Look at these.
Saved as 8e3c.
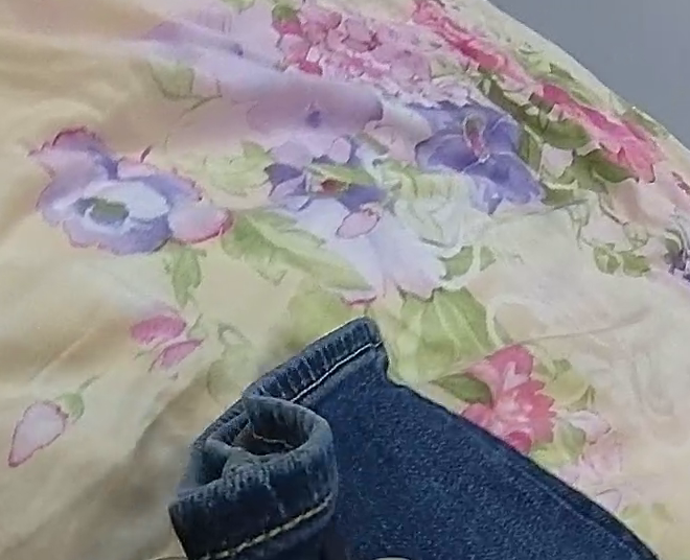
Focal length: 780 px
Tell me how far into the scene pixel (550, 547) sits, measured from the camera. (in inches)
approx. 8.6 in
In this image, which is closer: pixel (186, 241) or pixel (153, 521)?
pixel (153, 521)
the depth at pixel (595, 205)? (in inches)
approx. 18.9 in
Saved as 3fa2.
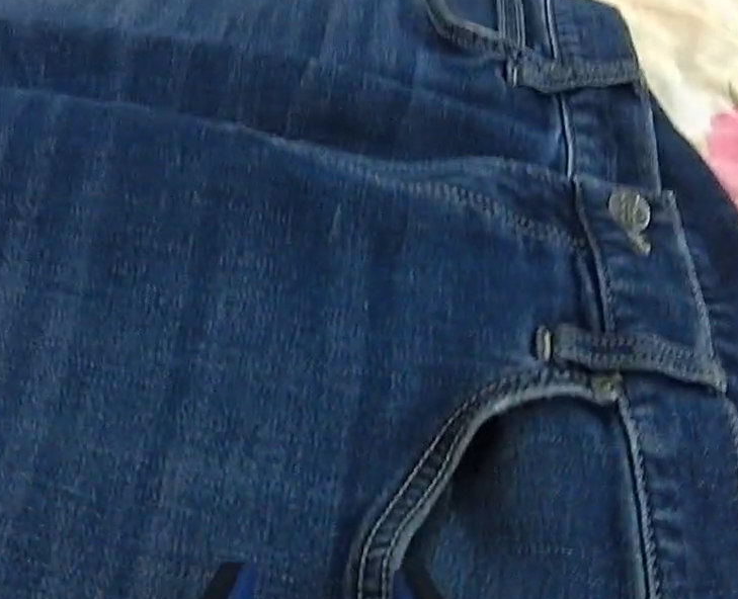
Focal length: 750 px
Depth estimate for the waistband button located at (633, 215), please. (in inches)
approx. 10.0 in
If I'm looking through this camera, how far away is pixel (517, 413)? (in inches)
approx. 7.8 in
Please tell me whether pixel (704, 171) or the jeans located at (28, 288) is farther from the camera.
pixel (704, 171)
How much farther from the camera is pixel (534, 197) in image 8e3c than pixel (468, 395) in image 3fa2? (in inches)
9.4 in
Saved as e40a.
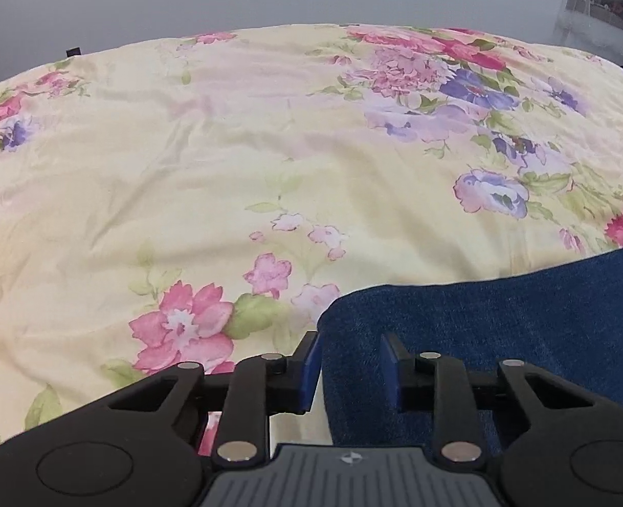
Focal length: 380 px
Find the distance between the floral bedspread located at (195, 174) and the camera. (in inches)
approx. 12.7 in
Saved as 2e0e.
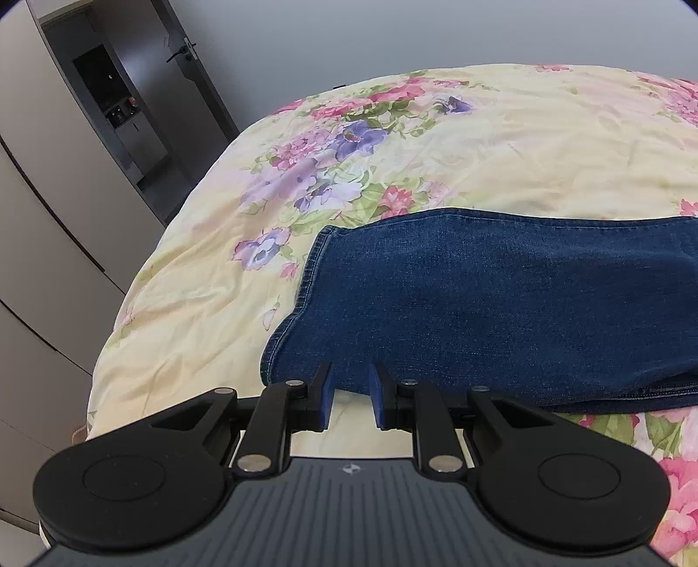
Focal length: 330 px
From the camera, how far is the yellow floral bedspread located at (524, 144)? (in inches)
approx. 13.6 in
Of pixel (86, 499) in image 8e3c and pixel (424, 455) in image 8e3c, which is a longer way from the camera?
pixel (424, 455) in image 8e3c
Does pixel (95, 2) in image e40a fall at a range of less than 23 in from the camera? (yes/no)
no
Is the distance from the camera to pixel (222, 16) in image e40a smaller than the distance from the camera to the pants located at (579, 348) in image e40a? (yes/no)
no
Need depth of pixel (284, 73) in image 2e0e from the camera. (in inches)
approx. 63.5 in
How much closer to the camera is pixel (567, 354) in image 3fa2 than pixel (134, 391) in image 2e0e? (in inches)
1.7 in
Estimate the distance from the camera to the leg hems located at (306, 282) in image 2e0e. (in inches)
approx. 11.0 in
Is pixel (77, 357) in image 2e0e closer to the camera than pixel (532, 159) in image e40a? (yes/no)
no
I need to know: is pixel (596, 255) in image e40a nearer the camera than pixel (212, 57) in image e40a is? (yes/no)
yes
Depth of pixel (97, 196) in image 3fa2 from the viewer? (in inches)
approx. 8.6 in
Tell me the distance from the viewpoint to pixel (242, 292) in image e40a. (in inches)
approx. 9.8 in
